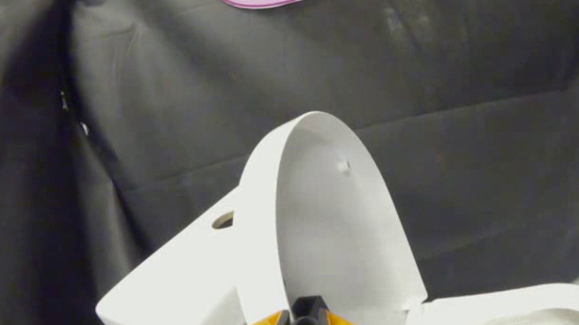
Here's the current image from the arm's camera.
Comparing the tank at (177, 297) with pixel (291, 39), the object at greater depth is pixel (291, 39).
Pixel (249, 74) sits 22.5 inches from the camera.
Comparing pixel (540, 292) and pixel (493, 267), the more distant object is pixel (493, 267).
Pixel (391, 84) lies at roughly 22.5 inches from the camera.
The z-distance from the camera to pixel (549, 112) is 22.1 inches.
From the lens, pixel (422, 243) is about 25.3 inches away.
